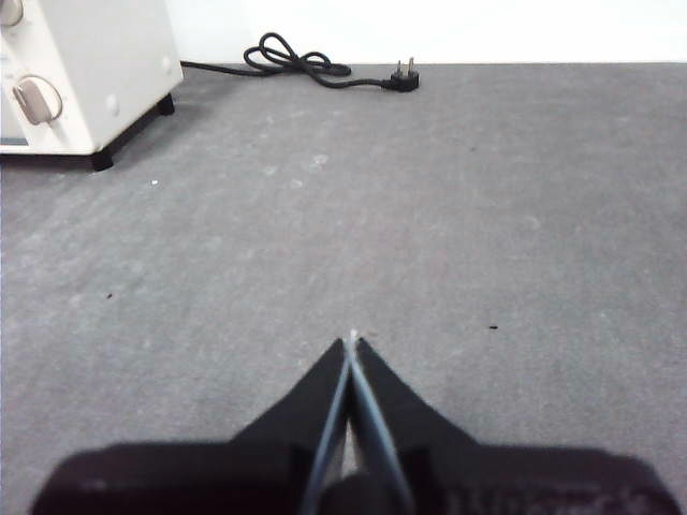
Input: How far into the scene is the point at <232, 204>, counting from the camera?
Output: 412 millimeters
Input: For this image, is the camera closer to the point at <457, 252> or not, when compared with the point at <221, 414>? True or false?
Output: false
Input: Estimate how far the point at <274, 71> lies from the point at <232, 204> in the physical scene.
Output: 344 millimeters
Input: Which is farther out, the point at <276, 267> or the point at <274, 71>?
Output: the point at <274, 71>
Input: The point at <402, 438> to the point at <457, 252>, how far?
Output: 277 millimeters
Input: quick q: the point at <402, 438> under 130 millimeters from the cam? True or false?
Output: true
Input: Compute the depth of the point at <478, 190> in camera coordinates.
Output: 416 millimeters
